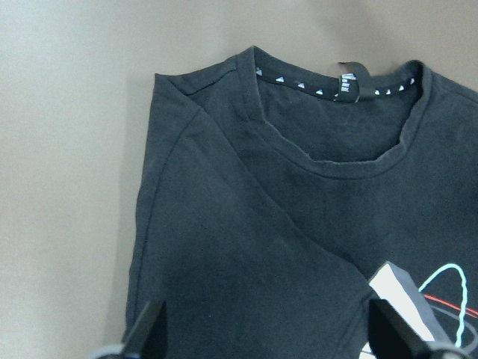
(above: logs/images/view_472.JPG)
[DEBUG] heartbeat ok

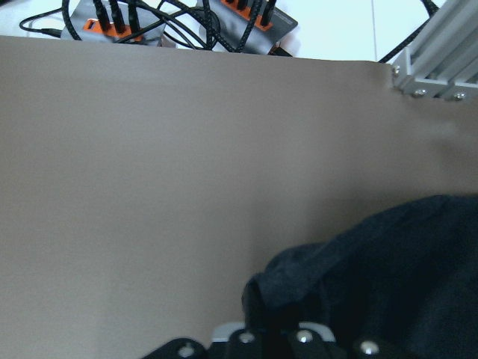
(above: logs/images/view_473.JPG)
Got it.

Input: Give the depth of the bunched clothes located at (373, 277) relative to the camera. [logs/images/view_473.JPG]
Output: Somewhere near 19.9 cm.
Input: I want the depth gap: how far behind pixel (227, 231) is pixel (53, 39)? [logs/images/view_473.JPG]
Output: It's 4.3 cm deeper.
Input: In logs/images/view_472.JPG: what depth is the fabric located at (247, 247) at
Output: Approximately 27.8 cm.
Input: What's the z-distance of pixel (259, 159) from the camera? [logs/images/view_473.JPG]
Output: Roughly 25.9 cm.
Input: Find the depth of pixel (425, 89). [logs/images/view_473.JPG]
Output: 28.1 cm from the camera.
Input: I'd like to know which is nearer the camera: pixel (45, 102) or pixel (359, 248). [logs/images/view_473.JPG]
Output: That's pixel (359, 248).
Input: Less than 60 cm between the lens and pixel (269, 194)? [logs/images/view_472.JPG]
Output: Yes
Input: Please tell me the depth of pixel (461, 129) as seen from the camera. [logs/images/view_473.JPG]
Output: It's roughly 27.7 cm from the lens.
